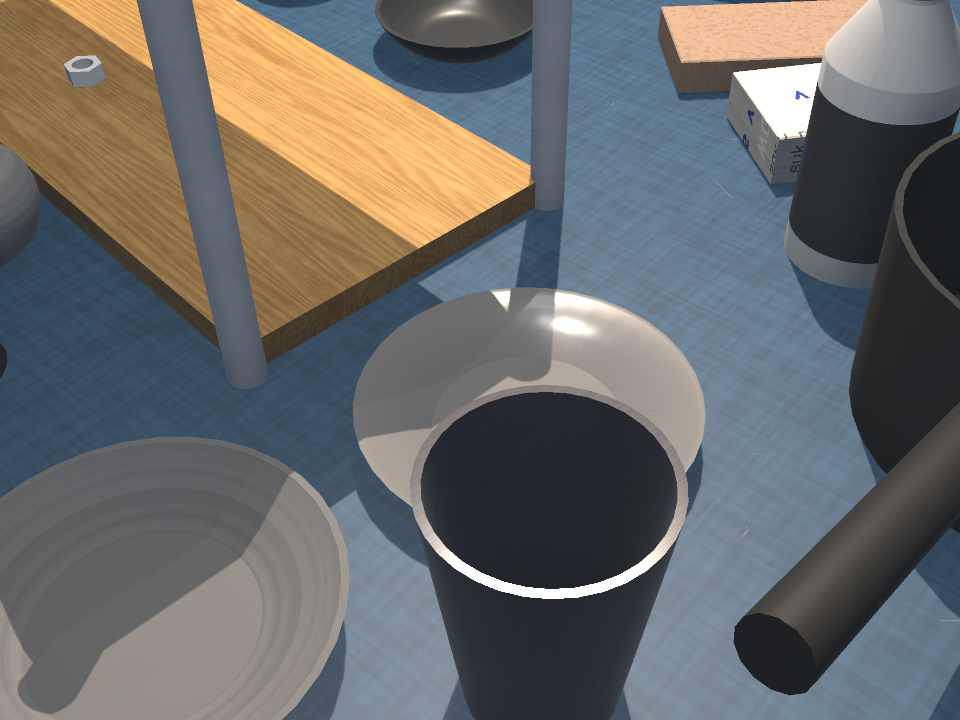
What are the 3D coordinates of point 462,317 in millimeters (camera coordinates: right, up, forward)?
(-8, 19, 503)

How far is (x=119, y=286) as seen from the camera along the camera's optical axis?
0.547 metres

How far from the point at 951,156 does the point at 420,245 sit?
0.239 metres

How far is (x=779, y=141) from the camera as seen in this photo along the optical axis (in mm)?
581

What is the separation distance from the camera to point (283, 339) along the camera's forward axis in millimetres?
505

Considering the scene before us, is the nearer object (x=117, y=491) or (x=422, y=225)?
(x=117, y=491)

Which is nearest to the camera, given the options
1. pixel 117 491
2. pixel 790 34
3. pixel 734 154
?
pixel 117 491

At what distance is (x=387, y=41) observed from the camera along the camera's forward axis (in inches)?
28.59

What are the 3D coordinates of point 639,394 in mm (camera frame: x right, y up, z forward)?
(68, -15, 474)

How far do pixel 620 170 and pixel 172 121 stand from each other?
28.3 centimetres

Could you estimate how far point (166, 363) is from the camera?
0.506 metres

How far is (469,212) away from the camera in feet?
1.837

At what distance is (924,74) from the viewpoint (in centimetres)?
46.3

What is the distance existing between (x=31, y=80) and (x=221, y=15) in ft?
0.421

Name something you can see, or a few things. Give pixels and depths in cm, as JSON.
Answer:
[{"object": "cup", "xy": [546, 527], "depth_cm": 37.6}]

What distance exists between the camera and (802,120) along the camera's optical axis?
0.592 metres

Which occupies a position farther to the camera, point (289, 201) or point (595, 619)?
point (289, 201)

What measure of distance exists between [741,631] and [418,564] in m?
0.179
